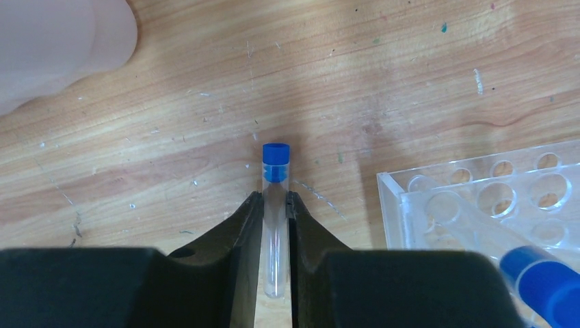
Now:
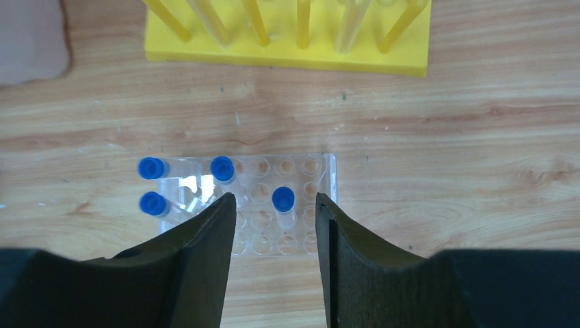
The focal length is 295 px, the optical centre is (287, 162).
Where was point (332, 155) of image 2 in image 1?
out of view
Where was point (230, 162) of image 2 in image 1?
moved
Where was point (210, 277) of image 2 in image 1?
on the gripper
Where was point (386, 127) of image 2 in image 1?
out of view
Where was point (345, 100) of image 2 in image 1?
out of view
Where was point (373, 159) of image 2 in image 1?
out of view
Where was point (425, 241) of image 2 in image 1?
out of view
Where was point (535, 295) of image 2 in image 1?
on the gripper
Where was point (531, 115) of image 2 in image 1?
out of view
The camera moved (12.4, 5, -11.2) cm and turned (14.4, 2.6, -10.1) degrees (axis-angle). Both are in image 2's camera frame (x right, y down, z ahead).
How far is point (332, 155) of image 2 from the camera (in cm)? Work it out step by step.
Same point in image 1: out of view, so can't triangulate
Estimated depth ≈ 24.4 cm
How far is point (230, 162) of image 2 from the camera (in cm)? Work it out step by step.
Same point in image 1: it moved, so can't triangulate
Estimated depth ≈ 16.4 cm
